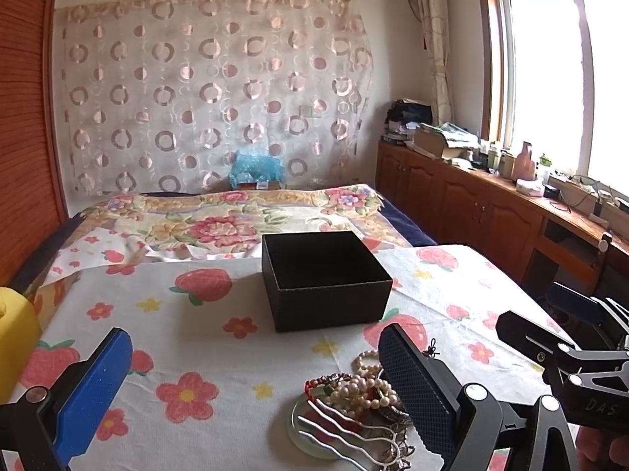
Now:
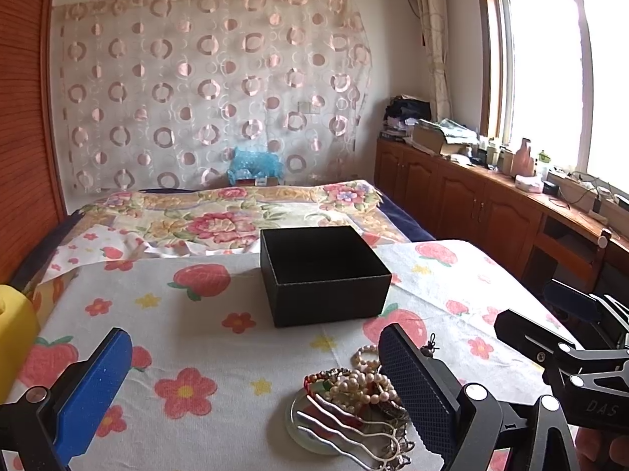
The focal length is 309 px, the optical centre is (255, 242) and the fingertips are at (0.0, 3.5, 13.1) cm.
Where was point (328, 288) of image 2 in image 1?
[329, 294]
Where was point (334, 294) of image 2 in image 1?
[335, 299]
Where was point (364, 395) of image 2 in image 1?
[364, 400]
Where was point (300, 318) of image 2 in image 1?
[301, 323]
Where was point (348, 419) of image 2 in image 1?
[349, 424]
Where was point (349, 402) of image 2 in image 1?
[350, 407]
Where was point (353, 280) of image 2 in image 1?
[354, 286]
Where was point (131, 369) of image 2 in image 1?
[132, 373]
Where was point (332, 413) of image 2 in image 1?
[332, 418]
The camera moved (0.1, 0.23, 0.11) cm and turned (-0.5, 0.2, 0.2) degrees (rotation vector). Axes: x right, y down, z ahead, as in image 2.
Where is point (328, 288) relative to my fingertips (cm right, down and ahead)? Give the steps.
In image 1: (329, 294)
Lens distortion: small
With the camera's turn undone = (329, 294) rotated by (0.5, -0.2, -0.2) degrees = (328, 291)
Disparity in y = 291 − 288 = 3 px, too small to triangulate
Depth by eye ≈ 30.5 cm
Right of the camera ≈ 7.3 cm
Down from the camera ≈ 4.8 cm
Offset = (right, down, depth) − fingertips = (7.3, 4.8, 30.5) − (0.0, 3.5, 13.1) = (7.3, 1.3, 17.4) cm
Between the fingers? no
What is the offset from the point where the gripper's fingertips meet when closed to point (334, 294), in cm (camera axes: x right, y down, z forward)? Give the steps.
In image 1: (335, 299)
Lens distortion: small
With the camera's turn undone = (335, 299) rotated by (0.5, -0.2, -0.2) degrees = (334, 296)
Disparity in y = 296 − 294 = 2 px, too small to triangulate
Depth by eye ≈ 30.9 cm
Right of the camera ≈ 8.2 cm
Down from the camera ≈ 5.4 cm
Offset = (right, down, depth) − fingertips = (8.2, 5.4, 30.9) − (0.0, 3.5, 13.1) = (8.2, 1.9, 17.8) cm
Between the fingers? no
